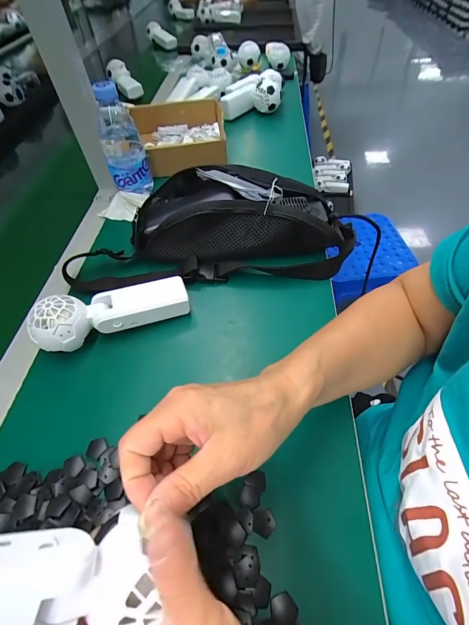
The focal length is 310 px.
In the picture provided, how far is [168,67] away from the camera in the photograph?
922 millimetres

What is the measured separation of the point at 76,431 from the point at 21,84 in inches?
41.48

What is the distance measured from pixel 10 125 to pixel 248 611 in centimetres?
125.8

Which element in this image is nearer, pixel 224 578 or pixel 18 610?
pixel 18 610

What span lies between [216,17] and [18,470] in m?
1.742

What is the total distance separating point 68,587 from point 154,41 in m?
1.610

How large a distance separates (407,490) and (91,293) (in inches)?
15.31

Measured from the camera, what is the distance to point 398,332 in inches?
10.44

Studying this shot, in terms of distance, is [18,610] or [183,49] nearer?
[18,610]

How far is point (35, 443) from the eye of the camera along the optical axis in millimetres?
295

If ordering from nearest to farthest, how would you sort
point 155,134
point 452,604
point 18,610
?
point 18,610, point 452,604, point 155,134

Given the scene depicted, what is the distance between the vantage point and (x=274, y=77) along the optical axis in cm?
69.5

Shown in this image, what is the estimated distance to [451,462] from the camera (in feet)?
0.630

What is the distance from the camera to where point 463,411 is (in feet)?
0.634

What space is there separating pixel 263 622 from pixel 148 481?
0.465 ft

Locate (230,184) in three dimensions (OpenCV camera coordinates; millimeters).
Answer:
(-5, -166, 402)

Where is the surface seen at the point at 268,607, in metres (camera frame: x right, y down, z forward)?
(0.024, 0.209, 0.219)

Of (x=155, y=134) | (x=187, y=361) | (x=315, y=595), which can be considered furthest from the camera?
(x=155, y=134)

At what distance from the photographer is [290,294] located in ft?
1.290

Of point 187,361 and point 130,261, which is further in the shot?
point 130,261

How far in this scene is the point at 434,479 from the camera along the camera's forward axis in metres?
0.199

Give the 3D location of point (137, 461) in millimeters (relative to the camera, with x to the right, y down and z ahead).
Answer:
(-55, 85, 177)

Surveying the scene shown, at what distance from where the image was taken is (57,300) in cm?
33.0
